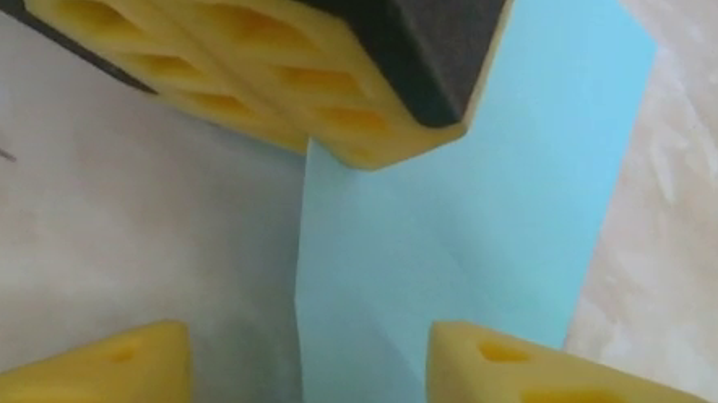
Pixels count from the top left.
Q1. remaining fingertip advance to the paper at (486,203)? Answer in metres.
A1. The remaining forward travel before the fingers are even with the paper at (486,203) is 0.061 metres.

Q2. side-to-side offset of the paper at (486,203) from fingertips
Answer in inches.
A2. In the left-right direction, the paper at (486,203) is displaced from the claw by 1.7 inches to the right.

